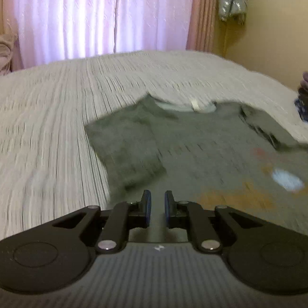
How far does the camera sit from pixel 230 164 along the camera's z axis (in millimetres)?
242

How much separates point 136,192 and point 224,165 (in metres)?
0.131

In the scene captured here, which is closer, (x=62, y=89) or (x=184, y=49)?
(x=62, y=89)

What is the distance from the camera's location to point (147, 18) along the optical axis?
1358mm

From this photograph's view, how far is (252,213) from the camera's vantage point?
0.166 meters

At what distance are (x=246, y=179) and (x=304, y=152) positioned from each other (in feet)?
0.641

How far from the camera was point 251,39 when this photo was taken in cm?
148.8

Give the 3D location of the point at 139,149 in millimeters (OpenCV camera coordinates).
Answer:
(-21, -7, 264)

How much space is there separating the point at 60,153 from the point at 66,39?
60.80 inches

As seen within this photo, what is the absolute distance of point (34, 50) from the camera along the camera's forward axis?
111.8 cm

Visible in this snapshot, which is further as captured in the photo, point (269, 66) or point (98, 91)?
point (269, 66)

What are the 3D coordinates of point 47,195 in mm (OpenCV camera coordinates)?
(-135, 52, 190)

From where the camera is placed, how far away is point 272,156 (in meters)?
0.266

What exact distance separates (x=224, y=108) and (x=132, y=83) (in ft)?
0.984

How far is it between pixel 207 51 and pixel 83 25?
4.532ft

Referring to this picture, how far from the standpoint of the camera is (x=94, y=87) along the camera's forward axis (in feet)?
1.656

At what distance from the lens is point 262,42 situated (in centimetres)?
137.9

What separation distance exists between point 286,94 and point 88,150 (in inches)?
35.31

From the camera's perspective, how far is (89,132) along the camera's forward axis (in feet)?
0.989

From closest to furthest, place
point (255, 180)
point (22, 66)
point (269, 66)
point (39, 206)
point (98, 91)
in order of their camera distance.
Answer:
point (39, 206) → point (255, 180) → point (98, 91) → point (22, 66) → point (269, 66)

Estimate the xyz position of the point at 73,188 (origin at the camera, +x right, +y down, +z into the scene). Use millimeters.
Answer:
(-105, 44, 209)

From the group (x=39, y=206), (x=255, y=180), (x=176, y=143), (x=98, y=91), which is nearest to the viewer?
(x=39, y=206)

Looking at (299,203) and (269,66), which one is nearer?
(299,203)
